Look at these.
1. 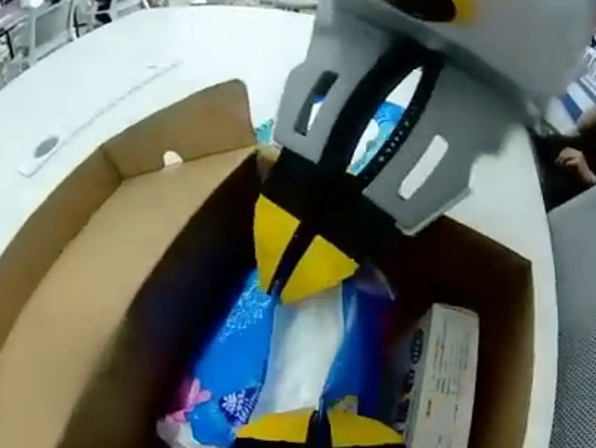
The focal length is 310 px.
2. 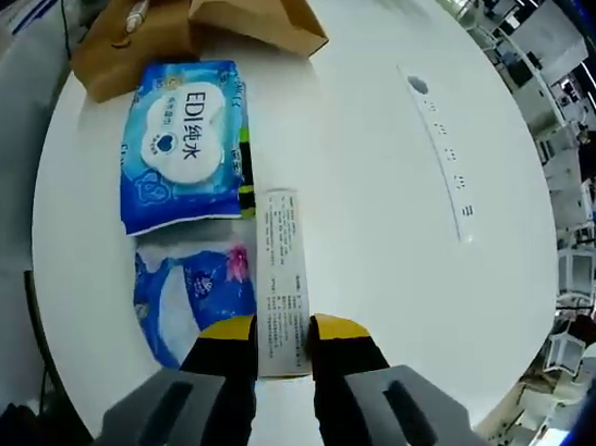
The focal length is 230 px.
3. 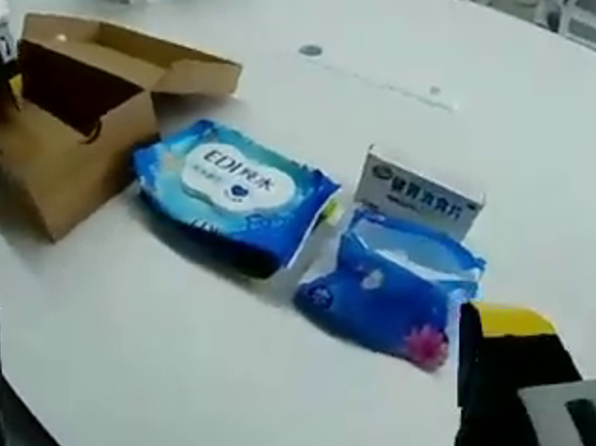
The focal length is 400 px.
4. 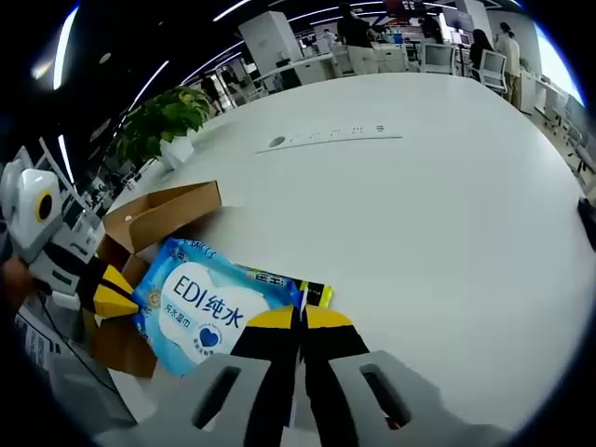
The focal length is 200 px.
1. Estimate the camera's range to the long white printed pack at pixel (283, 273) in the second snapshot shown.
about 12.7 cm
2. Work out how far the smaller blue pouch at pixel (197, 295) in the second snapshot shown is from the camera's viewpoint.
about 13.6 cm
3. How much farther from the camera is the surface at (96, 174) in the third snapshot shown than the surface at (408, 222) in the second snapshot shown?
9.6 cm
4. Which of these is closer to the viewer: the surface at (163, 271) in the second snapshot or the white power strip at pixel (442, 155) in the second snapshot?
the surface at (163, 271) in the second snapshot
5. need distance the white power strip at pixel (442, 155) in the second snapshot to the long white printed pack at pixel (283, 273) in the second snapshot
about 28.0 cm
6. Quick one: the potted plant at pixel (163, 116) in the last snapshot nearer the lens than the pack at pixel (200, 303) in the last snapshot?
no
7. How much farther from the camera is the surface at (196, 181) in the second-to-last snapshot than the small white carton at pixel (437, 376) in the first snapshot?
22.9 cm
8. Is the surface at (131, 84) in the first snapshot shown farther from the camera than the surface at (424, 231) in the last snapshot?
yes
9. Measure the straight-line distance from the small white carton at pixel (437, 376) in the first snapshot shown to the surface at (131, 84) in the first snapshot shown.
about 49.7 cm
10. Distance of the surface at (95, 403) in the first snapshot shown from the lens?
about 8.0 cm
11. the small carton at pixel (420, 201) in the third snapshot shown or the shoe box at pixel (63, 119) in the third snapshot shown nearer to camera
the small carton
